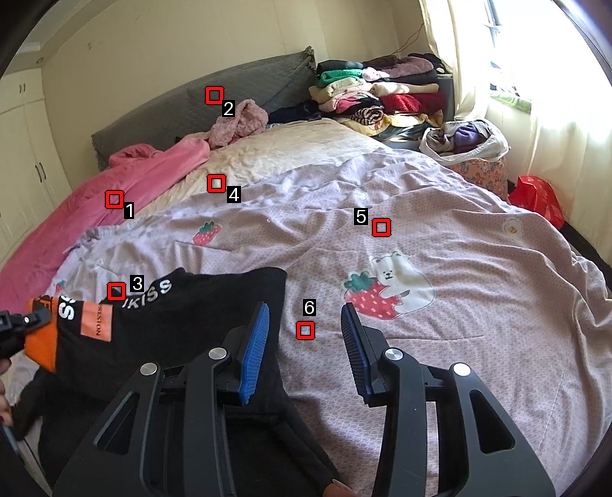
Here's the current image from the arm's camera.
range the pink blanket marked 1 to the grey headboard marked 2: 134.4 centimeters
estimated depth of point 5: 29.9 centimeters
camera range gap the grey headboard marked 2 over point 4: 81.3 centimeters
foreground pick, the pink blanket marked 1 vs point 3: point 3
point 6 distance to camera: 21.2 centimeters
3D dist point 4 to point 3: 48.5 centimeters
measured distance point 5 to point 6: 17.1 centimeters
